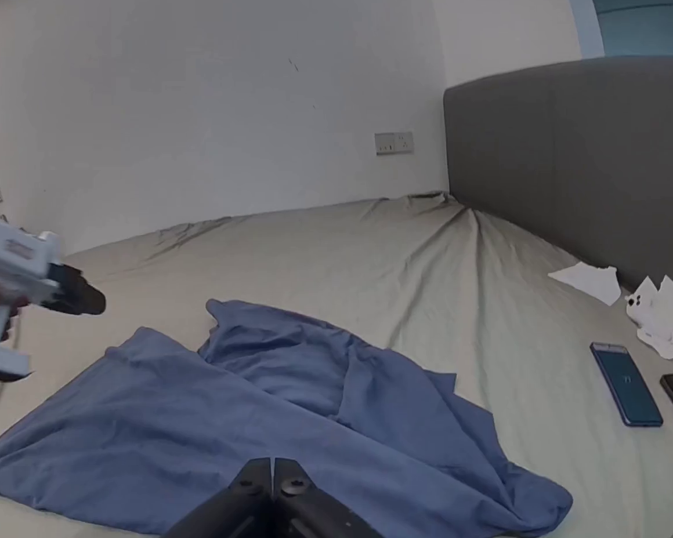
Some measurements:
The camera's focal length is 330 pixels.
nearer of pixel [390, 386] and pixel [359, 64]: pixel [390, 386]
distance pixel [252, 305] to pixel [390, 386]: 30.3 centimetres
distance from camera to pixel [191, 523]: 5.5 centimetres
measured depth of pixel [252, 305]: 57.2 centimetres
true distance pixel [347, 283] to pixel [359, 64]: 112.3 centimetres
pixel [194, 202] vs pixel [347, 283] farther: pixel [194, 202]
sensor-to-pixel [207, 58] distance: 119.5 centimetres
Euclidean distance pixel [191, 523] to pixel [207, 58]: 159.3 centimetres
